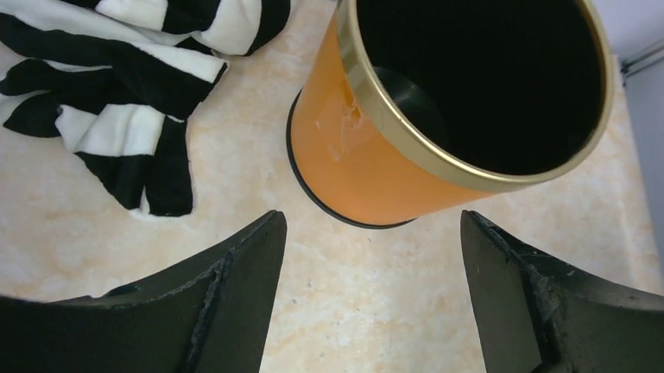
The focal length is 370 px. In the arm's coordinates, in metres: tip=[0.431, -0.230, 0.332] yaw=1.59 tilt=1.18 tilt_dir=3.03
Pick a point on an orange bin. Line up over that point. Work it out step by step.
Orange bin: pixel (451, 111)
Spot straight below the gripper: (285, 261)
Gap right in the image ≈ 0.196 m
Gap up in the image ≈ 0.195 m
Image right, in the arm's axes = (cos(yaw), sin(yaw)) = (cos(1.59), sin(1.59)) = (-0.019, 1.000)
Image up, in the arm's axes = (-sin(yaw), cos(yaw)) = (-1.000, -0.019)
Move = gap right · image right + gap up · image up = 0.196 · (-0.019, 1.000) + 0.195 · (-1.000, -0.019) = (-0.199, 0.192) m
Goal = tip + move = (0.431, -0.230) + (-0.199, 0.192) = (0.232, -0.038) m
Length of the move = √((-0.199)² + 0.192²) = 0.277 m
Lined up before the move (within 0.02 m)? 0.277 ≥ 0.02, so no
